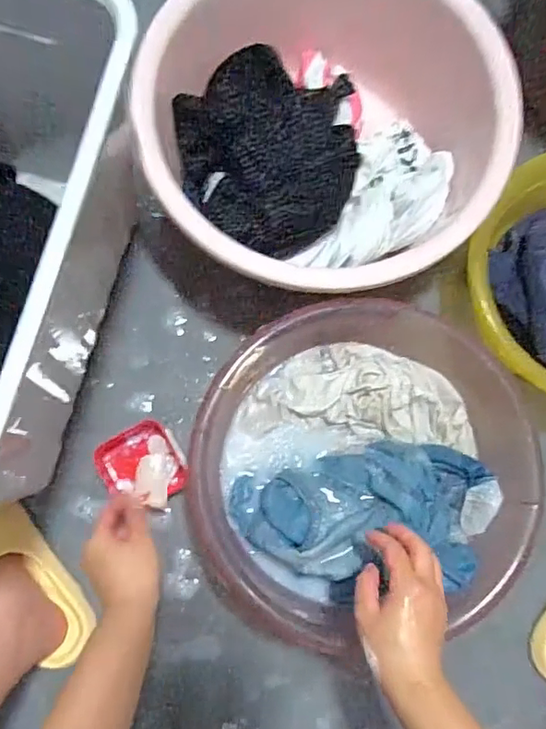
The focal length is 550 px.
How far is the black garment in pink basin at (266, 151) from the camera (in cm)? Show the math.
Opposite edges: (266, 44), (266, 255)
Physical span ~ 24.3 cm
Apparent span = 255 - 44 = 211 px
Depth = focal length * physical span / apparent span = 550 * 24.3 / 211 = 63.3 cm
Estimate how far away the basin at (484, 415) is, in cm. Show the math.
Opposite edges: (350, 297), (350, 662)
Physical span ~ 39.7 cm
Apparent span = 662 - 297 = 365 px
Depth = focal length * physical span / apparent span = 550 * 39.7 / 365 = 59.8 cm
